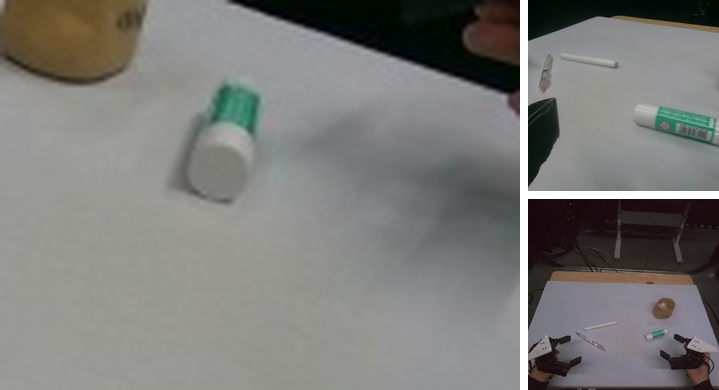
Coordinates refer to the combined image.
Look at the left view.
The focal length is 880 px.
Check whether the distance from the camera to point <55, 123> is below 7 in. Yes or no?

no

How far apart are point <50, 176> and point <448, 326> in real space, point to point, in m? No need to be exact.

about 0.16 m

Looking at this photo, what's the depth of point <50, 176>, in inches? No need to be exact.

about 14 in

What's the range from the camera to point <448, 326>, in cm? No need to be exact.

about 34 cm

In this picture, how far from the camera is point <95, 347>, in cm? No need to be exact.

about 27 cm

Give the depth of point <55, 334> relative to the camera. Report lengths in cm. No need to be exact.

about 26 cm

